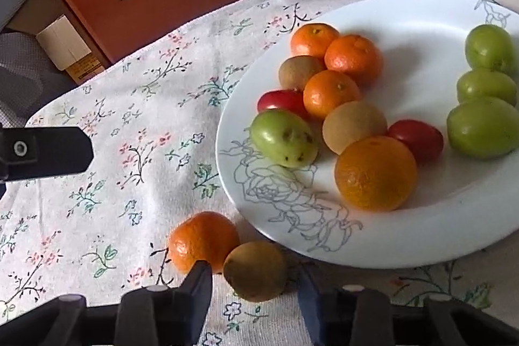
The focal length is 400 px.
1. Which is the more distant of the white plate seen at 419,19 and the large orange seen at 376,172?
white plate
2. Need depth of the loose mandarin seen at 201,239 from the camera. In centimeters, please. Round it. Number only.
18
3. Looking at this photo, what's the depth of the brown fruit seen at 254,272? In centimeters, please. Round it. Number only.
14
